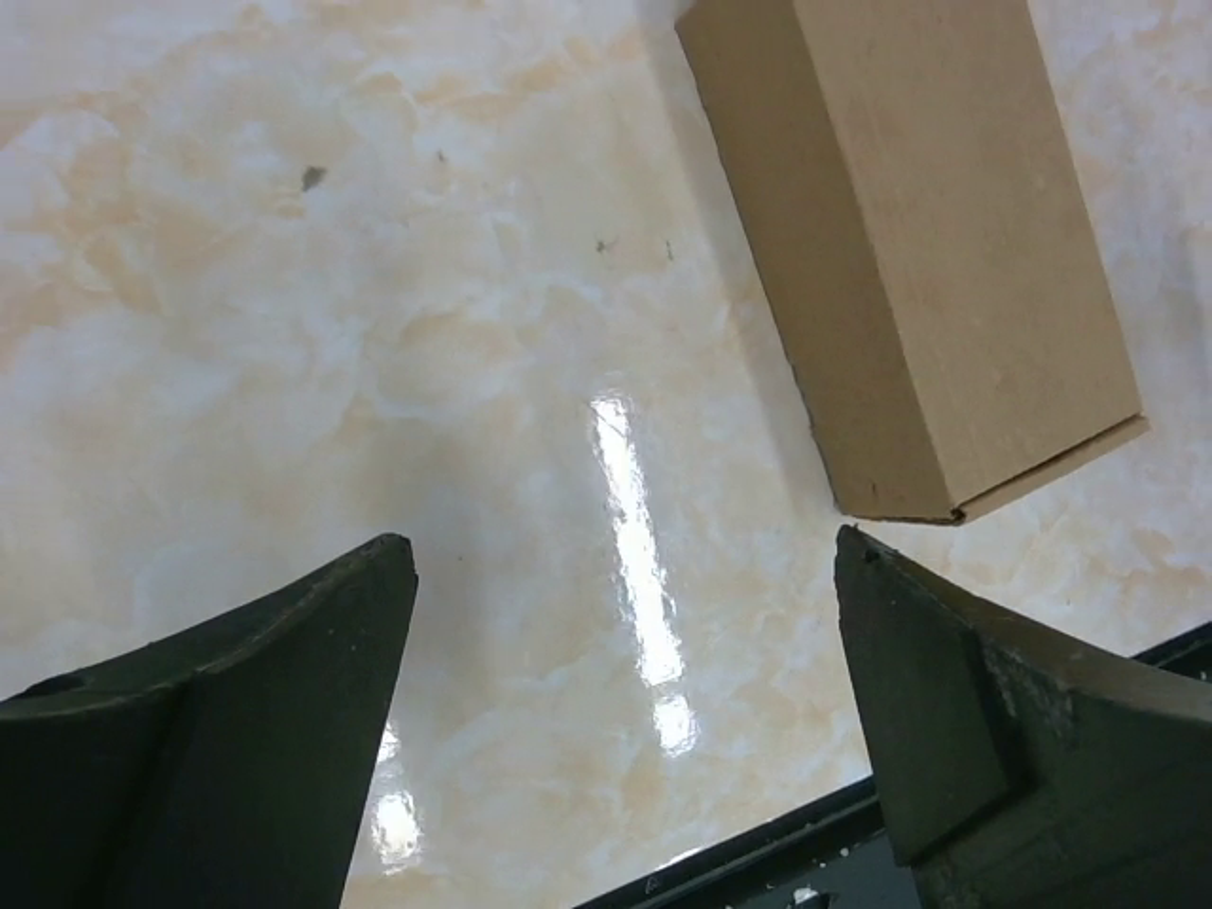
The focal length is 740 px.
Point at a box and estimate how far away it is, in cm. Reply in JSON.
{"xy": [891, 133], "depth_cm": 21.2}
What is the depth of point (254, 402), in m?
0.20
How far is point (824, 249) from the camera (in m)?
0.22
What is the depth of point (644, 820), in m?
0.23
